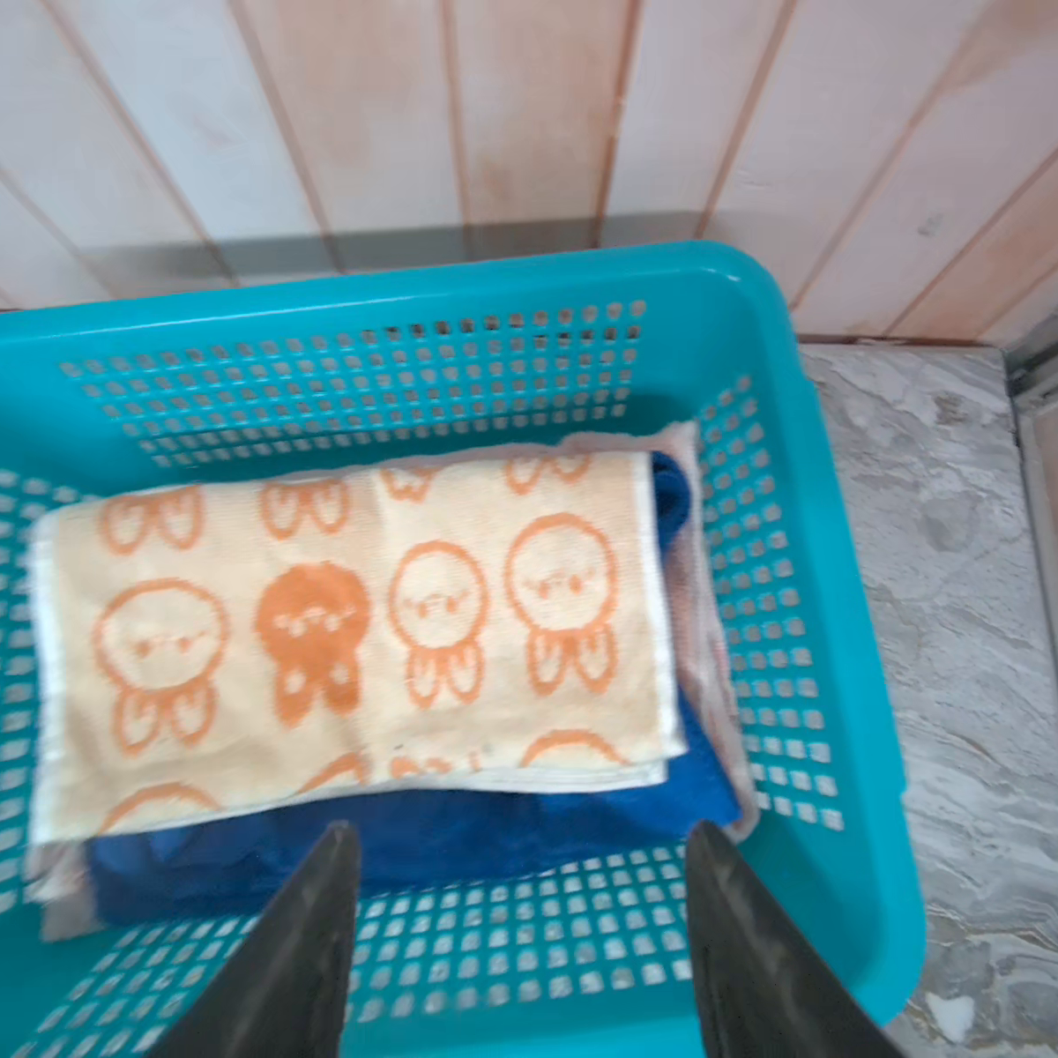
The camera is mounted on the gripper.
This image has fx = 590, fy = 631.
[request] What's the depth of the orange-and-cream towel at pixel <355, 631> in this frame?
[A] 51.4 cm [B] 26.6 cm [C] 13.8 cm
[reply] B
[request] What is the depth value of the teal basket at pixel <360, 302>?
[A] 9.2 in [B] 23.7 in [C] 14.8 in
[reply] A
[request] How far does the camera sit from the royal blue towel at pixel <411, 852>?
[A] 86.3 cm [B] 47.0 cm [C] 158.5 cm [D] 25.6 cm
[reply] D
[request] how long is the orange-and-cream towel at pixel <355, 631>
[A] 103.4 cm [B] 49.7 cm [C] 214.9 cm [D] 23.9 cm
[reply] D
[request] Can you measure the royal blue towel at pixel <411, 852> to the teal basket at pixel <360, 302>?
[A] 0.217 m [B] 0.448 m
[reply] A
